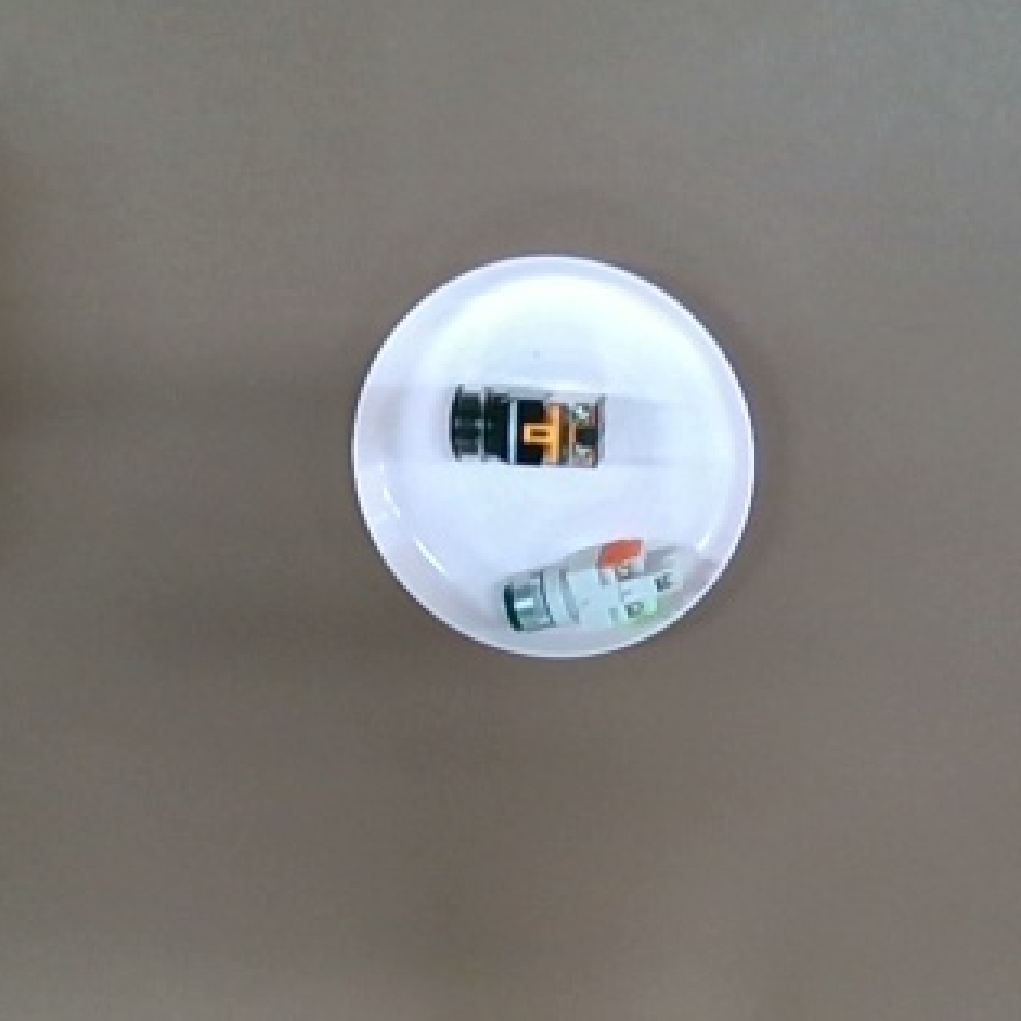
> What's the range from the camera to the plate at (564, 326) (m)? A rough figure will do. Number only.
0.57
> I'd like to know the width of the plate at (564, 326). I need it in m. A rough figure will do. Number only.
0.18
